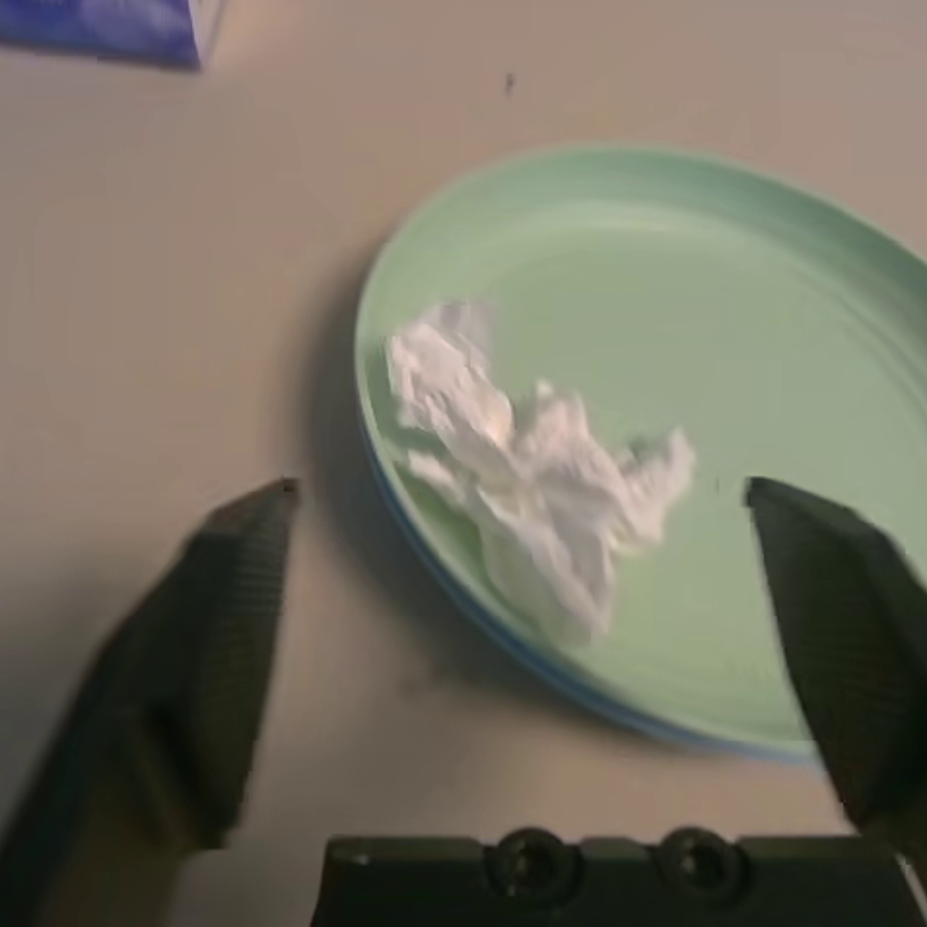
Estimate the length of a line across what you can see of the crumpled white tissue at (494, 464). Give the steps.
Physical span ~ 7.4 cm
Endpoints: (397, 407), (640, 551)
Apparent span = sqrt((640 - 397)**2 + (551 - 407)**2) = 282 px
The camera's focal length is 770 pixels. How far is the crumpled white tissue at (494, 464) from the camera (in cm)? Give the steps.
Distance = focal length * physical span / apparent span = 770 * 7.4 / 282 = 20.2 cm
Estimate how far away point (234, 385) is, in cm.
22.4
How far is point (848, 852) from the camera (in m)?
0.06
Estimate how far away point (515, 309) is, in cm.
23.8
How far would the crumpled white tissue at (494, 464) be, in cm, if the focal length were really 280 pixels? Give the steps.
Distance = focal length * physical span / apparent span = 280 * 7.4 / 282 = 7.3 cm
